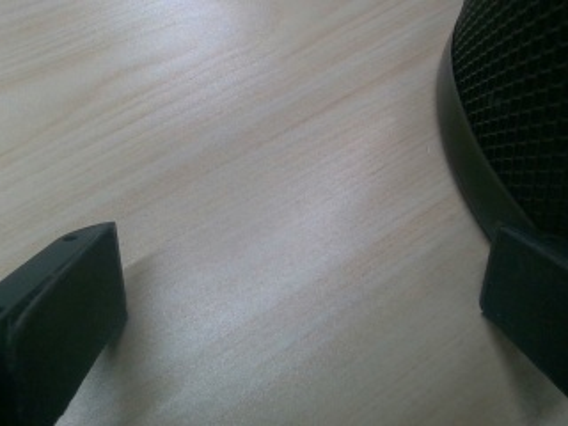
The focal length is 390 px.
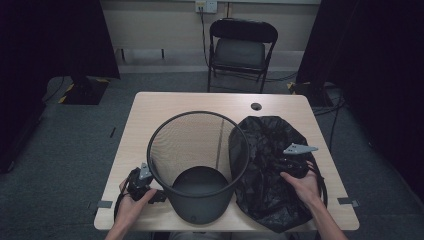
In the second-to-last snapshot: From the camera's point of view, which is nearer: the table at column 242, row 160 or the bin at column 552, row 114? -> the bin
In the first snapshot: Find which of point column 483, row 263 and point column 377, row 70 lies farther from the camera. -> point column 377, row 70
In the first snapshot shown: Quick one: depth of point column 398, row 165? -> 126 millimeters
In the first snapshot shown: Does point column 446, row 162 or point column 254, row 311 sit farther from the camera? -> point column 446, row 162
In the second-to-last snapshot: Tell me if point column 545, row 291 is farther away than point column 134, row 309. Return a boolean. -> false
